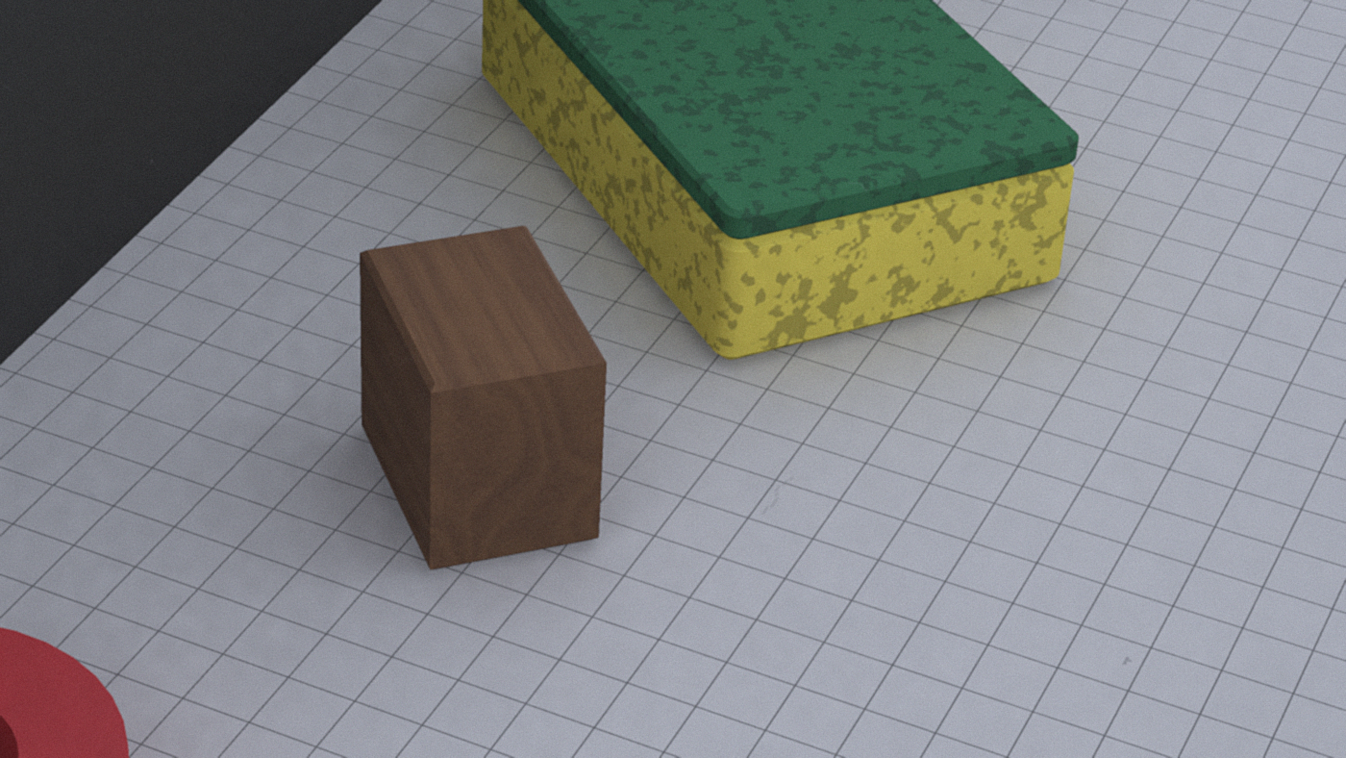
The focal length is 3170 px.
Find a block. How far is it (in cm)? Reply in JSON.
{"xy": [481, 395], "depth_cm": 49.6}
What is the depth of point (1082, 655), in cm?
50.5
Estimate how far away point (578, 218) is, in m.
0.601
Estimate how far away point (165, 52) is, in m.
0.581
